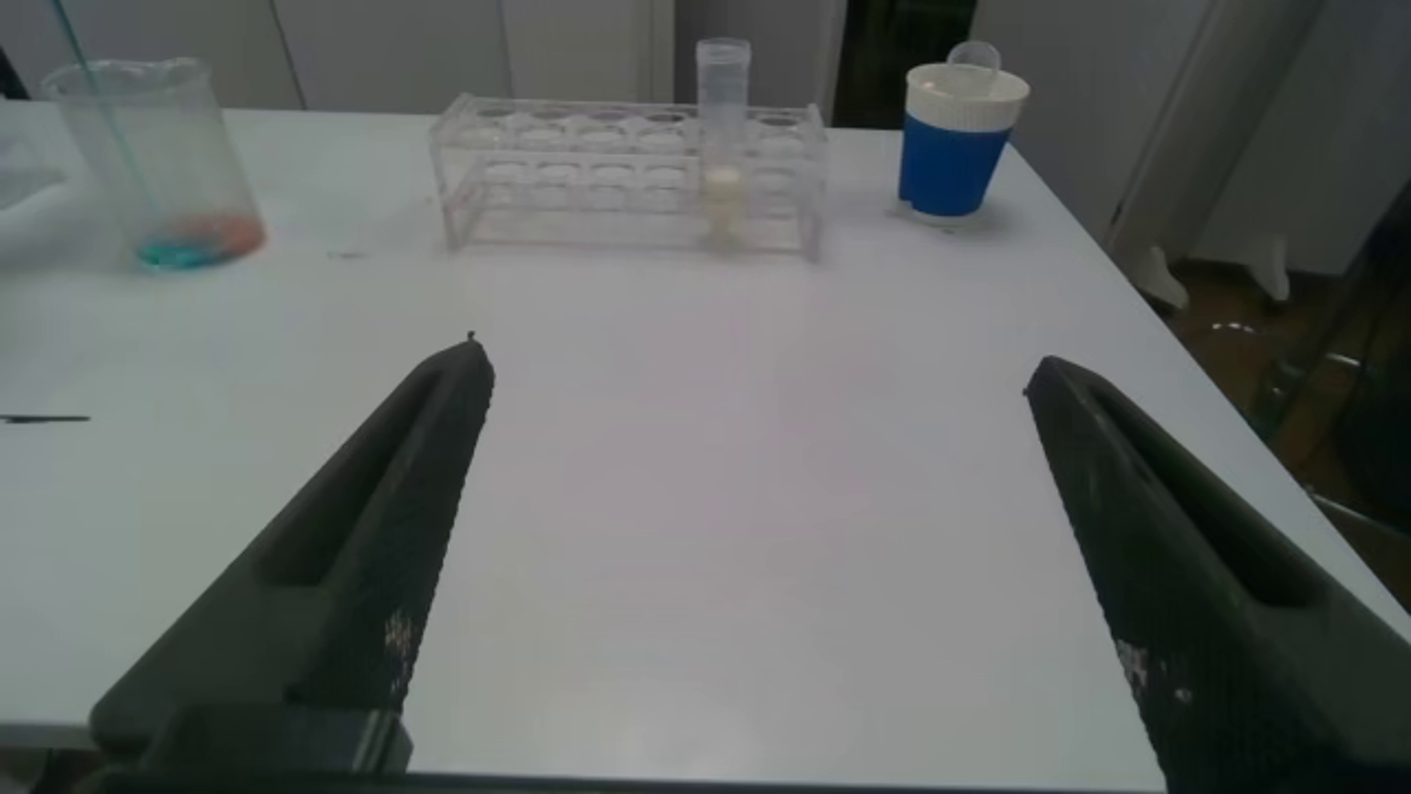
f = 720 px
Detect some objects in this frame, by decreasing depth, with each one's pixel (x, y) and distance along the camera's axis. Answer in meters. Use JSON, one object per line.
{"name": "clear test tube rack", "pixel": [508, 170], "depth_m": 0.467}
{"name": "blue and white cup", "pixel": [957, 124], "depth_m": 0.452}
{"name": "plastic test tube", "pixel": [722, 62], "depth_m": 0.405}
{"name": "clear plastic cup", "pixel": [153, 135], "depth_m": 0.383}

